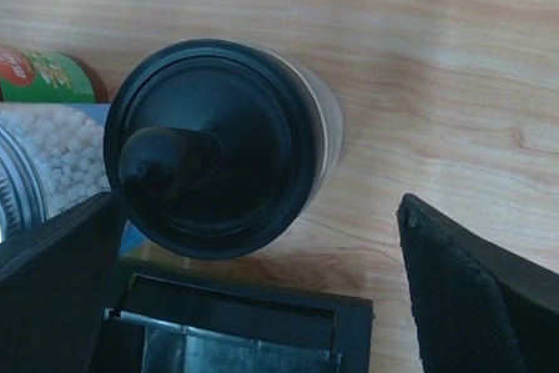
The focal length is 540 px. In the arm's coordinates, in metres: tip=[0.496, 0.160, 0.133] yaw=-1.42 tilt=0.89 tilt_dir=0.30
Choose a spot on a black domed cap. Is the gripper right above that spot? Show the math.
Black domed cap: at (212, 127)
Going straight down, the gripper lands at: (254, 204)
Gap right in the picture ≈ -0.010 m
Gap up in the picture ≈ 0.022 m
Picture right, in the arm's axes = (cos(yaw), sin(yaw)) = (cos(-1.42), sin(-1.42)) = (0.150, -0.989)
Picture up, in the arm's axes = (-sin(yaw), cos(yaw)) = (0.989, 0.150)
Move = gap right * picture right + gap up * picture up = -0.010 * (0.150, -0.989) + 0.022 * (0.989, 0.150) = (0.020, 0.013) m
Goal = tip + move = (0.496, 0.160) + (0.020, 0.013) = (0.516, 0.173) m
Length of the move = sqrt(0.020^2 + 0.013^2) = 0.024 m
Lined up (within 0.02 m)? 0.024 >= 0.02, so no
